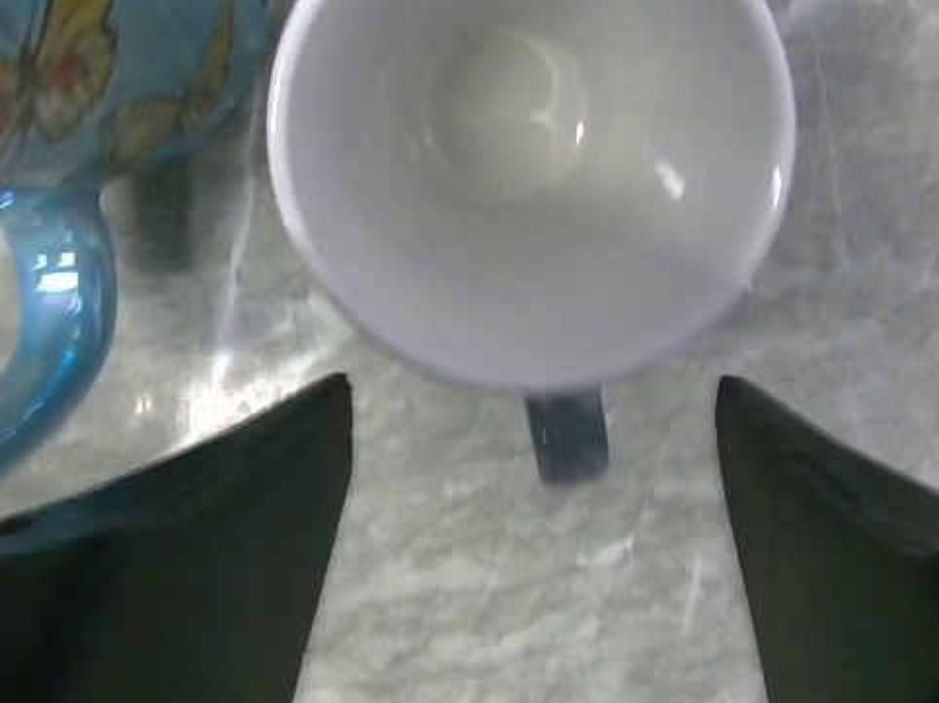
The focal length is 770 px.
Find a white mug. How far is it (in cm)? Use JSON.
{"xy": [534, 123], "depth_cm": 18.4}
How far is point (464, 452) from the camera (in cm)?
20.5
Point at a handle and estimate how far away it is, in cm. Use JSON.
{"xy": [59, 236], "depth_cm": 14.9}
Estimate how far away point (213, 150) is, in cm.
17.7
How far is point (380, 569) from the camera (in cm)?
21.1
